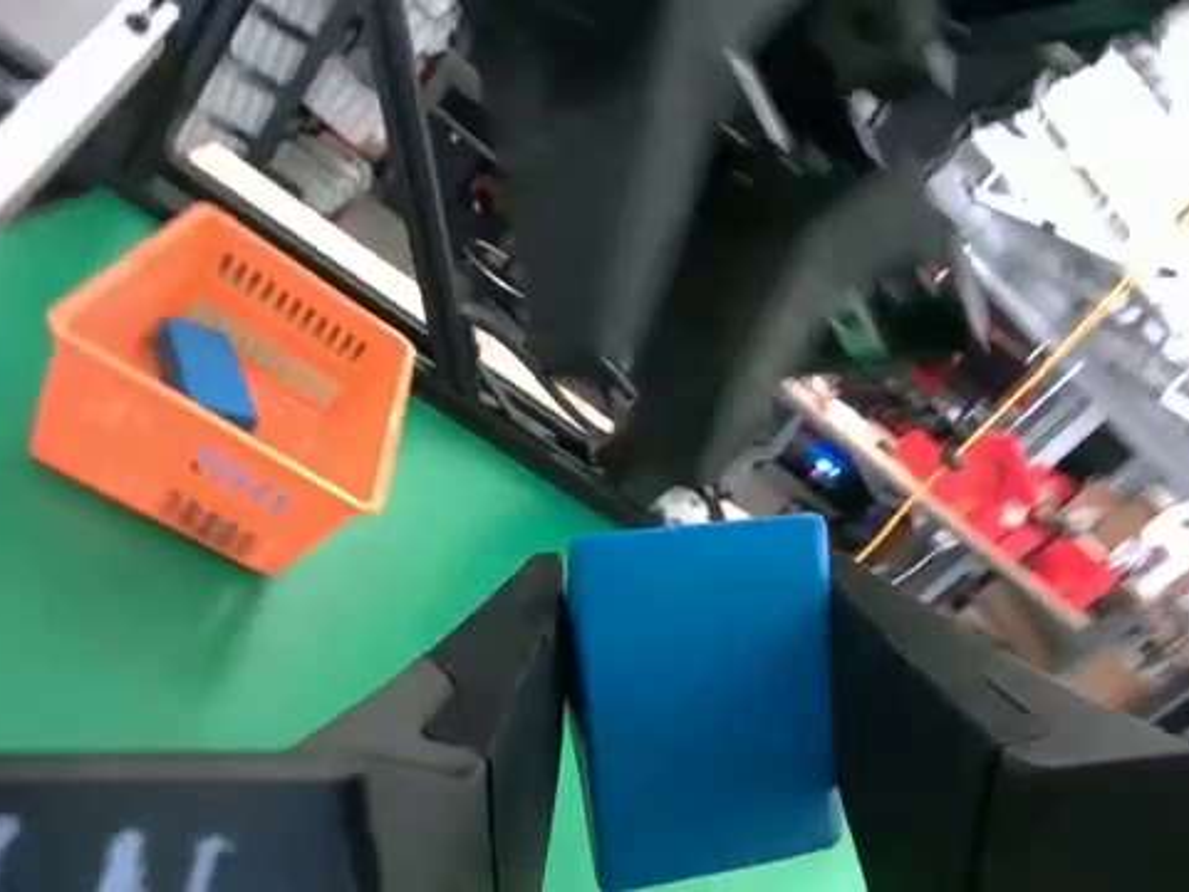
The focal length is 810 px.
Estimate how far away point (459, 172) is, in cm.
298.8
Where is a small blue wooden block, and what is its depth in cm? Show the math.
Position in the image: (697, 598)
Endpoints: (579, 714), (828, 692)
Span in the image = √((828 - 579)² + (714 - 692)²) = 250 px
Physical span ≈ 2.8 cm
Distance = focal length × physical span / span in the image = 810 × 2.8 / 250 = 9.1 cm
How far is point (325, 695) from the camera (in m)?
0.266
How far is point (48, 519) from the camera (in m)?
0.242
